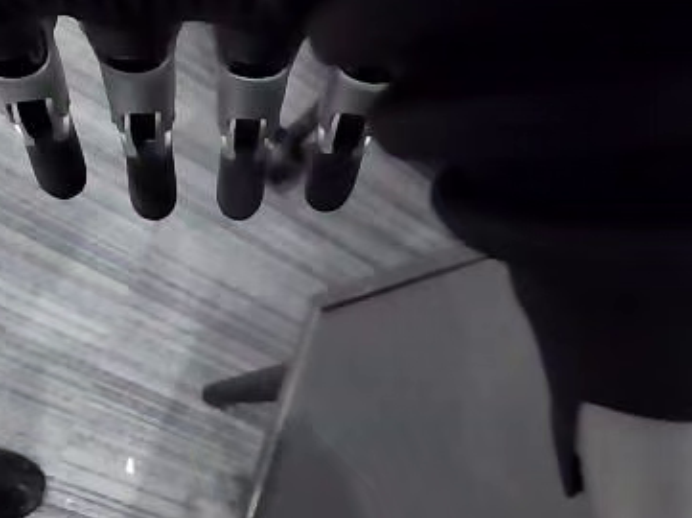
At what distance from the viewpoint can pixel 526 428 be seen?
231 millimetres

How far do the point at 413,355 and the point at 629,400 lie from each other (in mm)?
255

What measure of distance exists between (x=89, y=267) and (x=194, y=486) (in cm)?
25.8

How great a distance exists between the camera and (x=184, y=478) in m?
0.586

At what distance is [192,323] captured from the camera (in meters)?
0.623

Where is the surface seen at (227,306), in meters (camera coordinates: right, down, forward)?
(-0.137, 0.054, 0.651)

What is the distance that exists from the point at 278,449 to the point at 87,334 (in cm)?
28.4

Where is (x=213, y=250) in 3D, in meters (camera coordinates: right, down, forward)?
(-0.153, -0.010, 0.656)

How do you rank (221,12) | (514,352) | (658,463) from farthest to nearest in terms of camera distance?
(514,352)
(221,12)
(658,463)

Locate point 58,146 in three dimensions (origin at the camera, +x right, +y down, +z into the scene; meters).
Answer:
(-0.078, -0.031, 0.151)

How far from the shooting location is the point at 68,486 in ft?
1.712

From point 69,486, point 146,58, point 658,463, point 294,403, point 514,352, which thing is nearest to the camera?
point 658,463

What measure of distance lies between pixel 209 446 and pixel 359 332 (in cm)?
32.5

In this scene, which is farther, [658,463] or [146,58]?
[146,58]

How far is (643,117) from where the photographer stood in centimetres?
4.7

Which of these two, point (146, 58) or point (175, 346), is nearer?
point (146, 58)

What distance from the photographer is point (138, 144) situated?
15.5 cm

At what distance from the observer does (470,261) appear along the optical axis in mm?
310

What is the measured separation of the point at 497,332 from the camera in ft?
0.878

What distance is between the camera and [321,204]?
167 mm

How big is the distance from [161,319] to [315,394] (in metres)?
0.291

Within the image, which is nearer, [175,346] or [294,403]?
[294,403]

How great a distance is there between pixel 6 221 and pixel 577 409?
1.967 ft
